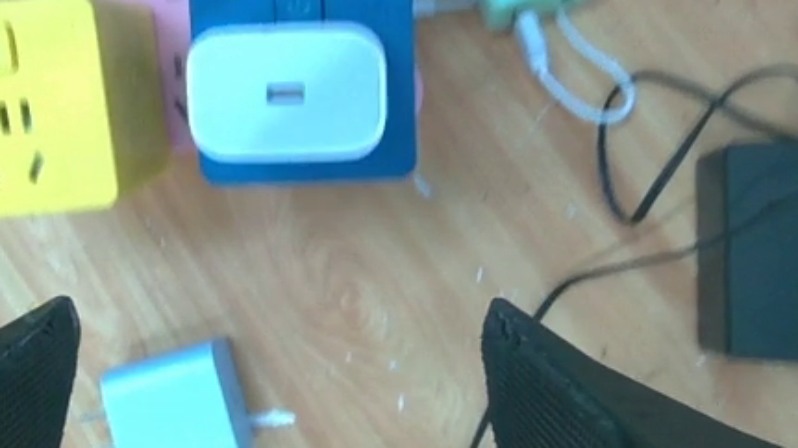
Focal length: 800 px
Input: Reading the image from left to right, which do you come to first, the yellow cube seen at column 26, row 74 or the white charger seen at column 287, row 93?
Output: The yellow cube.
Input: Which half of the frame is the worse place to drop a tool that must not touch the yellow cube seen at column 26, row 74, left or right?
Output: Left.
